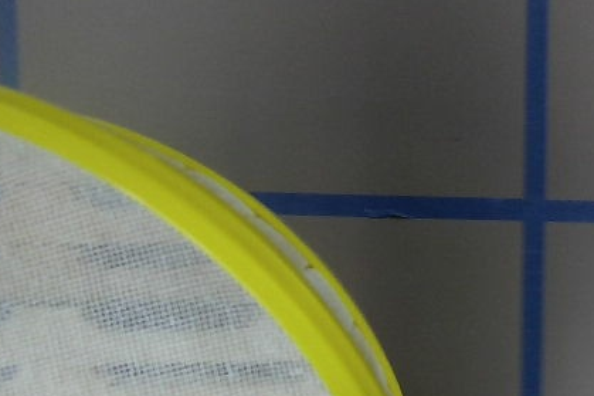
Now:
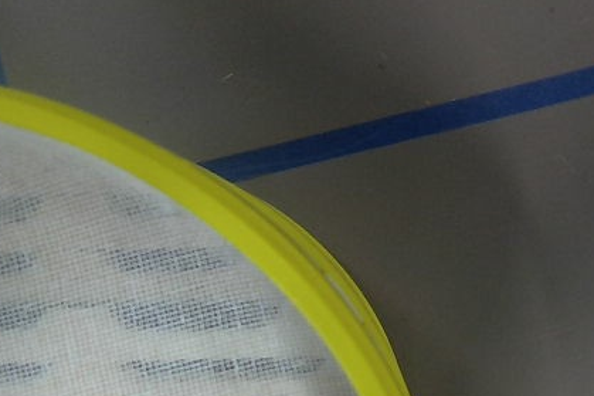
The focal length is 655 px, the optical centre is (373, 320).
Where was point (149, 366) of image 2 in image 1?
moved
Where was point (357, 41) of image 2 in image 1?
out of view
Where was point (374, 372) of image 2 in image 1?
moved
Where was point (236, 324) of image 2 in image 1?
moved
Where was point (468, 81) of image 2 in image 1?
out of view
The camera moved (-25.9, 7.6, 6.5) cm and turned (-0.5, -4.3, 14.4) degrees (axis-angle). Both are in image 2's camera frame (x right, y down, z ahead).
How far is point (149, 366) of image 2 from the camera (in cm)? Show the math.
Same point in image 1: it moved, so can't triangulate
Estimated depth: about 16.7 cm
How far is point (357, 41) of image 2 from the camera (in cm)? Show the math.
Same point in image 1: out of view, so can't triangulate
Estimated depth: about 24.2 cm
